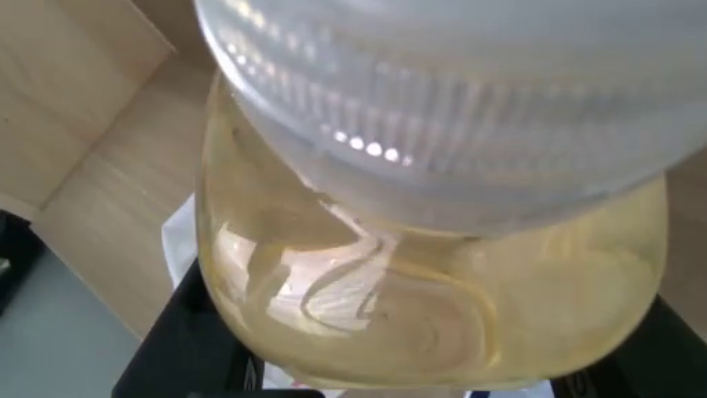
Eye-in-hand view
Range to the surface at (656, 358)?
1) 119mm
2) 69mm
2
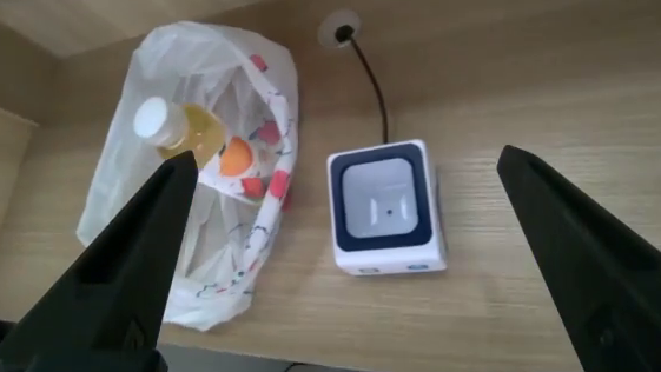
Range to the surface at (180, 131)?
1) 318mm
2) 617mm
1
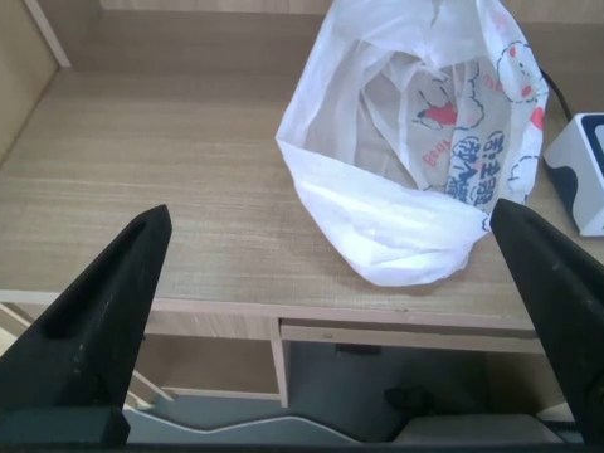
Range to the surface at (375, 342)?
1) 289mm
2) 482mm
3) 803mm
2
